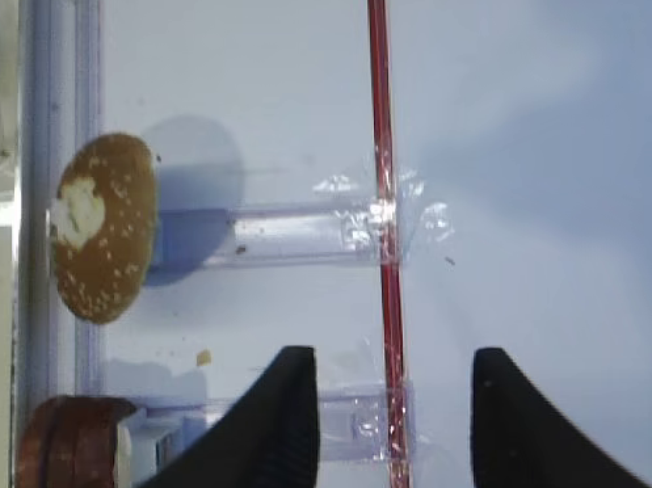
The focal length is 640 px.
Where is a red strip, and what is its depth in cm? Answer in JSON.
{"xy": [379, 46], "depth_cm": 37.1}
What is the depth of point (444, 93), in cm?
36.9
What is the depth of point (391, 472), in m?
0.347
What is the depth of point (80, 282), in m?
0.280
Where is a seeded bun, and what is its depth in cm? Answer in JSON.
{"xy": [105, 206], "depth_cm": 27.7}
